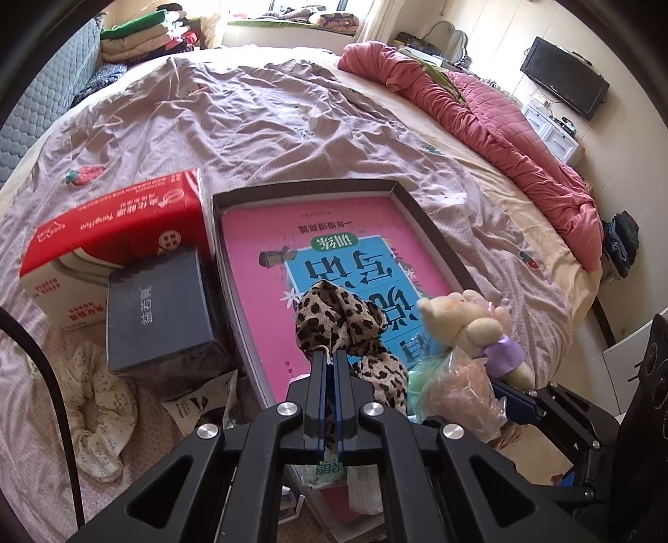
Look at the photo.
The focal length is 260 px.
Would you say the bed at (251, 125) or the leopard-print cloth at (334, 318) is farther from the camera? the bed
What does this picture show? A black gripper reaches over a bed where boxes, a leopard-print fabric item, a small plush toy and other small things are laid out.
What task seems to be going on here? The gripper seems to be picking up or placing the leopard-print fabric item over the shallow pink box.
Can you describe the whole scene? A black gripper is held over a bed with a rumpled, pale purple-pink sheet, with its jaws at a leopard-print fabric item above a shallow pink box with a blue printed panel. A red and white box, a dark box and a cream scrunched fabric item lie to the left, and a plush toy and small plastic-wrapped things lie to the right. Behind them are a bunched pink quilt, a stack of folded cloth and a dark screen on the wall.
